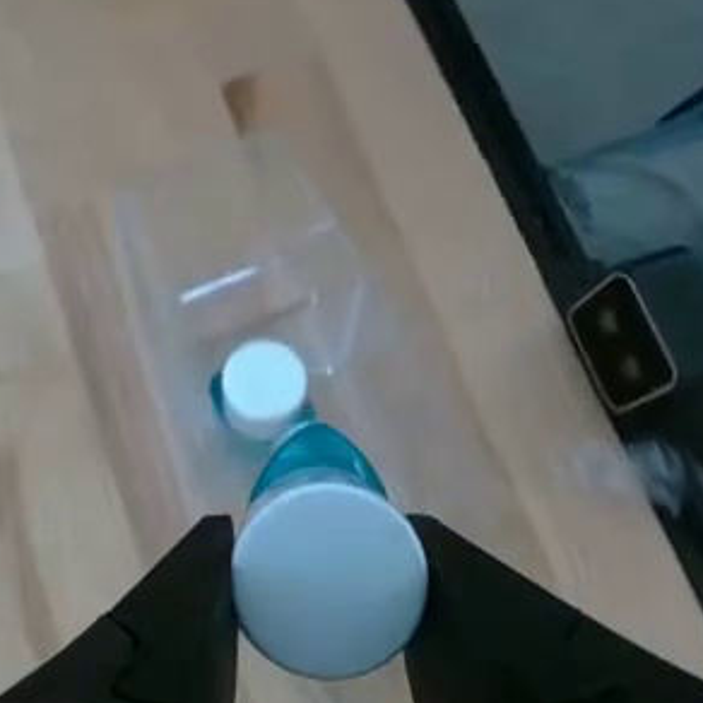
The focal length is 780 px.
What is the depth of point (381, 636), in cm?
8.8
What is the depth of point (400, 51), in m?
0.331
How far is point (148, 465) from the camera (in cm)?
29.5
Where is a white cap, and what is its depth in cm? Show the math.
Location: (331, 569)
Edges: (331, 482), (331, 677)
Size in the image = 677 - 482 = 195 px
Physical size ≈ 2.2 cm
Depth = focal length × physical size / size in the image = 780 × 2.2 / 195 = 8.8 cm
